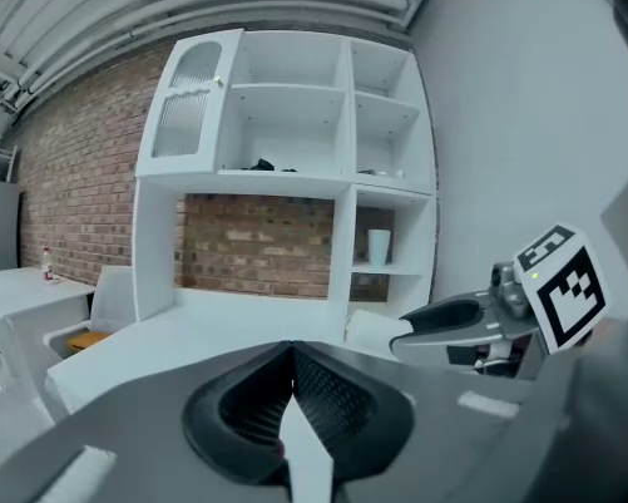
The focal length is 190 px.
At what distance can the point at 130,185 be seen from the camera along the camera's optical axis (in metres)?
0.715

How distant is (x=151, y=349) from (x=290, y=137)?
914 millimetres

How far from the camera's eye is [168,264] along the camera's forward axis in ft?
2.185

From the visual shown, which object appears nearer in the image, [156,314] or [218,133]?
[218,133]

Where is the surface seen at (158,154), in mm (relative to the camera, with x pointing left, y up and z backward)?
(496, 317, -453)

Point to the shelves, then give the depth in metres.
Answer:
(286,136), 0.733 metres

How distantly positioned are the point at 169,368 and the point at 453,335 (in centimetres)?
54.2

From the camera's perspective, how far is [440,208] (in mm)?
926

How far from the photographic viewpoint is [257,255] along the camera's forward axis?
0.825 m

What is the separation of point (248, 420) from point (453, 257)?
1056 millimetres

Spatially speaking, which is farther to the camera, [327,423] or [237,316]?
[237,316]

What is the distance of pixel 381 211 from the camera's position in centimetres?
87.6

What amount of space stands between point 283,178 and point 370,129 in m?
0.490

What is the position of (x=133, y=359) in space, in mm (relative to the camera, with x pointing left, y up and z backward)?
(445, -277, -313)

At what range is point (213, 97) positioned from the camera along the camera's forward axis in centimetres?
45.2

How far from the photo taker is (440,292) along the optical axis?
0.899m

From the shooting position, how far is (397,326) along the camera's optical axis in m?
0.188

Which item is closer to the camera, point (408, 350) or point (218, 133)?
point (408, 350)
